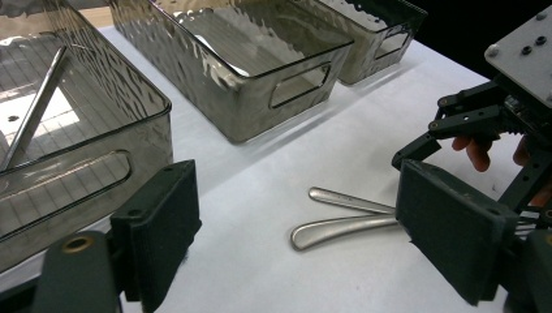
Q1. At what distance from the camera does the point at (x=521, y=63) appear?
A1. 16.4 cm.

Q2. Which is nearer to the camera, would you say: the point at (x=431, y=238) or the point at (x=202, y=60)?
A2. The point at (x=431, y=238), it seems.

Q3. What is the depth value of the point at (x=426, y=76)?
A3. 44.3 cm, roughly.

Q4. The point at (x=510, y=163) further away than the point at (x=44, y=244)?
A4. yep

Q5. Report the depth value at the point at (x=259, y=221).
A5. Roughly 22.4 cm.

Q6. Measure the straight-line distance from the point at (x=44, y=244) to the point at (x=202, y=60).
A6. Estimated: 17.3 cm.

